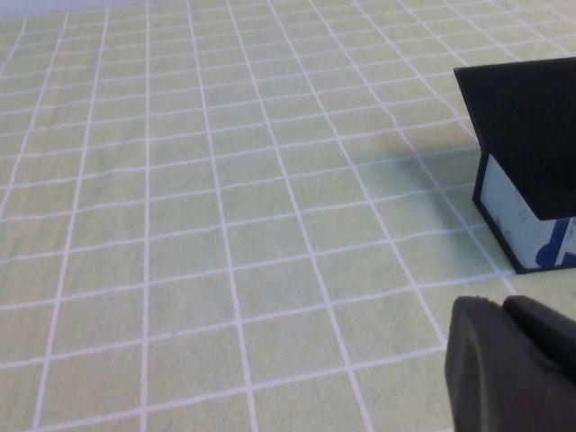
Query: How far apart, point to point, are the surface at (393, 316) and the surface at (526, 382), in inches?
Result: 8.1 in
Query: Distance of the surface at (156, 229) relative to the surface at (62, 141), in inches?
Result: 6.0 in
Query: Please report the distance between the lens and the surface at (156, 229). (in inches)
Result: 13.6 in
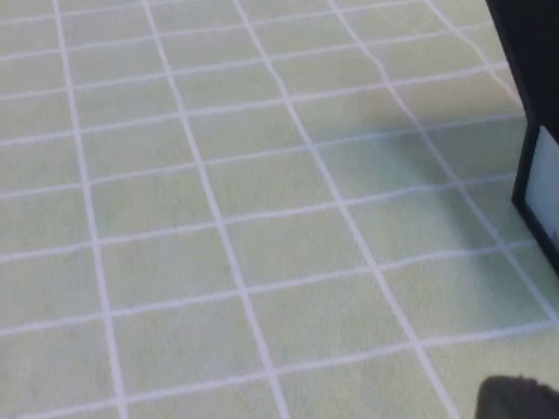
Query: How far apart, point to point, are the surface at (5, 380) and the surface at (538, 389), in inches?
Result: 8.4 in
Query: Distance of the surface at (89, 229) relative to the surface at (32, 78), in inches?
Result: 5.0 in
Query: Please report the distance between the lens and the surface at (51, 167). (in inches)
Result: 15.0 in
